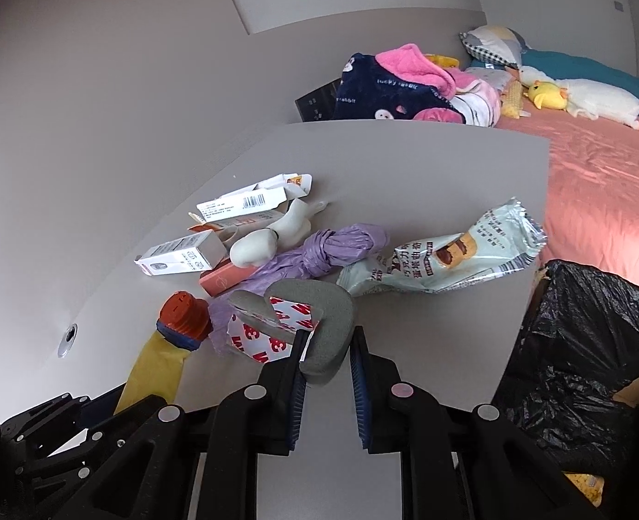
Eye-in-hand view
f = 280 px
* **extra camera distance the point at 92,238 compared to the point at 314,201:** 4.5 cm
